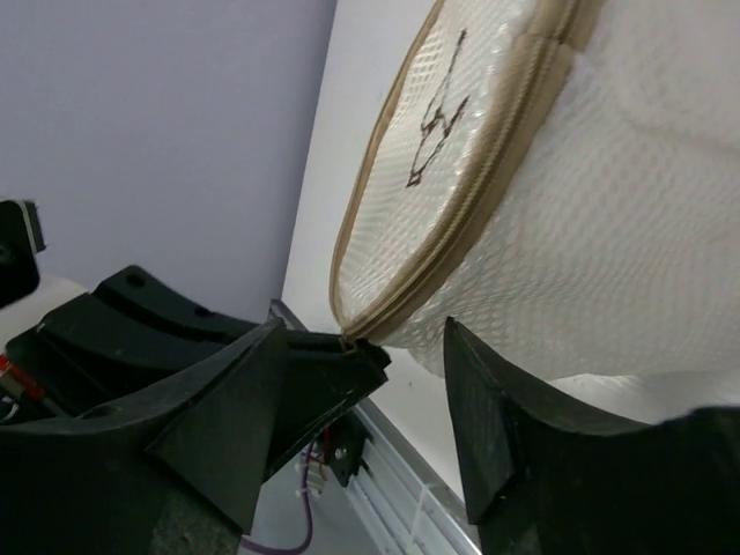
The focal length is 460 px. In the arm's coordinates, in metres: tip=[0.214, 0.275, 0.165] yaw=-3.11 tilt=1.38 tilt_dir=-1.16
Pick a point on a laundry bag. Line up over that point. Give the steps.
Laundry bag: pixel (546, 199)
Going straight down, the gripper lands at: (409, 335)
Error right in the picture ~ 0.053 m
Error up in the picture ~ 0.032 m
Picture right, in the arm's axes = (cos(yaw), sin(yaw)) = (cos(-3.11), sin(-3.11)) = (-1.000, -0.032)
Picture up, in the arm's axes = (-sin(yaw), cos(yaw)) = (0.032, -1.000)
Move = error right * picture right + error up * picture up = 0.053 * (-1.000, -0.032) + 0.032 * (0.032, -1.000) = (-0.052, -0.034) m
New position = tip + move = (0.214, 0.275) + (-0.052, -0.034) = (0.162, 0.241) m
Distance to move = sqrt((-0.052)**2 + (-0.034)**2) = 0.062 m
Lined up already (within 0.02 m)? 0.062 >= 0.02, so no
